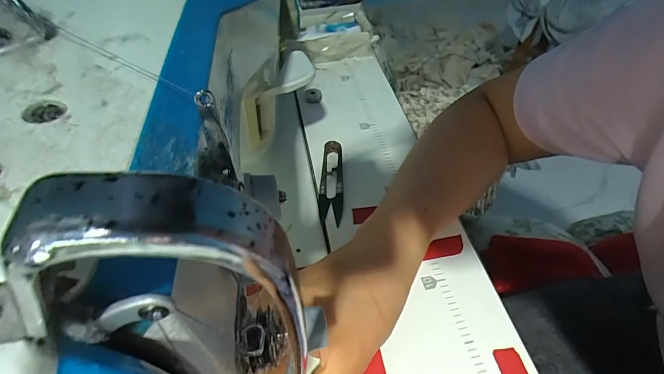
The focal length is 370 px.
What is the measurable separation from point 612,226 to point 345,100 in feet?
1.605

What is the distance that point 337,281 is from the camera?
0.215 meters

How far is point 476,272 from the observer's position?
11.66 inches

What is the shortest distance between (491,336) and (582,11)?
148.5 cm

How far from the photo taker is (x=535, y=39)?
1622mm

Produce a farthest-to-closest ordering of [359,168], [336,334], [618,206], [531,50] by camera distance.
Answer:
1. [531,50]
2. [618,206]
3. [359,168]
4. [336,334]

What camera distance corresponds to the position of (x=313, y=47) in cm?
48.6

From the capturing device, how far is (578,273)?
538 millimetres

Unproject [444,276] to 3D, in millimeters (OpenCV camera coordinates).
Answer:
(90, 71, 297)

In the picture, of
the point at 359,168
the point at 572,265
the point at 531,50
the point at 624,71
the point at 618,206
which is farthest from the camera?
the point at 531,50

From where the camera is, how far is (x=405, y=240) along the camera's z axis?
239mm

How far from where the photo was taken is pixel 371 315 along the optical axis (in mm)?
213

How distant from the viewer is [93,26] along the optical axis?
1.056ft

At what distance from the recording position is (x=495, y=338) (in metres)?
0.264

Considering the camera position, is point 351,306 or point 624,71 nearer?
point 351,306

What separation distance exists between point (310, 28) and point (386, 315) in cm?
44.1

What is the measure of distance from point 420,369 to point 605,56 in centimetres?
24.4

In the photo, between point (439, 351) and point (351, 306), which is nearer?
point (351, 306)

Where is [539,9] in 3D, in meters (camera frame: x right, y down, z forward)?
(0.788, -0.672, 1.406)

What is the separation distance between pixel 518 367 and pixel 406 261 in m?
0.112

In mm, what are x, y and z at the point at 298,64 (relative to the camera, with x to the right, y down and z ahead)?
(-30, -109, 329)

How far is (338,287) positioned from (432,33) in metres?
2.316
